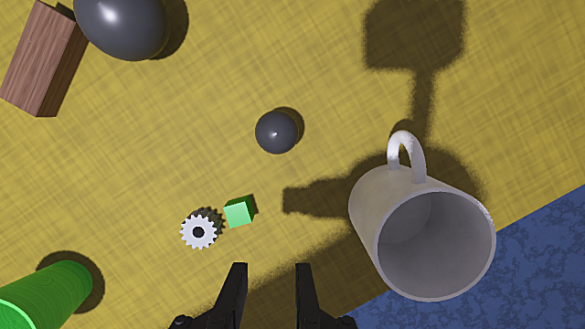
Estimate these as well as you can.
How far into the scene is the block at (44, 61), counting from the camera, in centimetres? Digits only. 24.1
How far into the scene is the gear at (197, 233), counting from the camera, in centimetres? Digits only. 27.8
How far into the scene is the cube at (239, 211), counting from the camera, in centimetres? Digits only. 26.4
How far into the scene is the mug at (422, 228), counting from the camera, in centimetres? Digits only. 28.4
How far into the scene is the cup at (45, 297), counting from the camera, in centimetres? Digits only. 24.3
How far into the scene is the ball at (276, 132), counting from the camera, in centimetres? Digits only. 23.3
